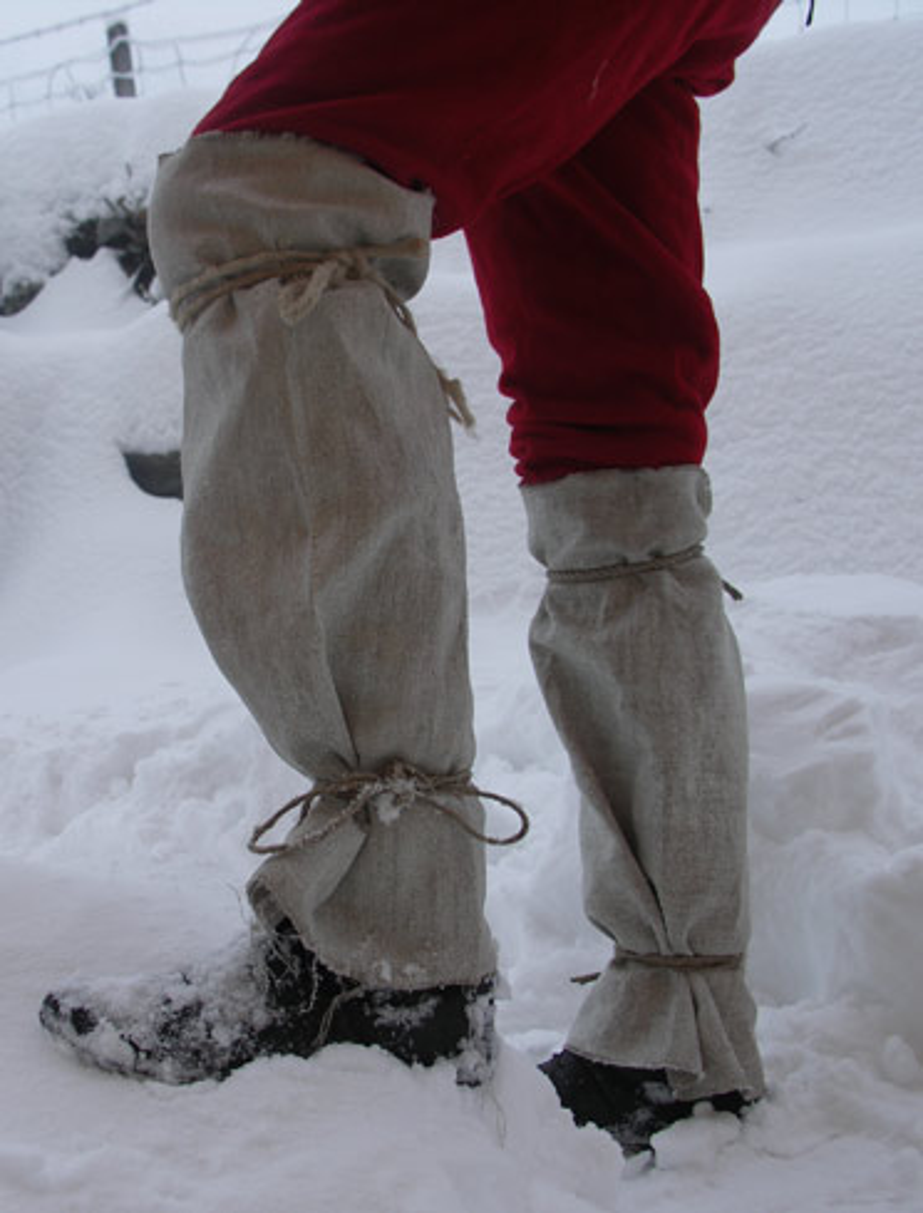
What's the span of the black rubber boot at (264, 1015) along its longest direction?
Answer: roughly 28.0 cm
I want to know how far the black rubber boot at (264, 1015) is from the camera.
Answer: roughly 103.5 cm
